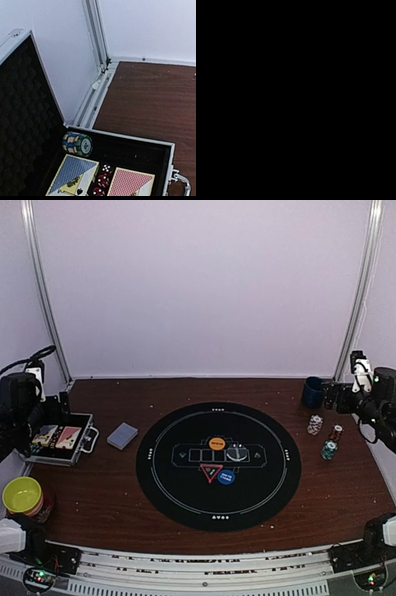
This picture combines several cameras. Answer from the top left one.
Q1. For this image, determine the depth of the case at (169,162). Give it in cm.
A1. 32.2 cm

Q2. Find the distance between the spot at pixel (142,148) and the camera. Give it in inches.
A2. 14.3 in

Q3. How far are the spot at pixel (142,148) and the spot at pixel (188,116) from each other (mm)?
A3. 127 mm

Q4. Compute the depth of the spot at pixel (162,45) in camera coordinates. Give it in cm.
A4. 54.9 cm

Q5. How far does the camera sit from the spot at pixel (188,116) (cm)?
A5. 41.3 cm

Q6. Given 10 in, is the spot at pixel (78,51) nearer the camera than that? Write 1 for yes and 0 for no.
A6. 0

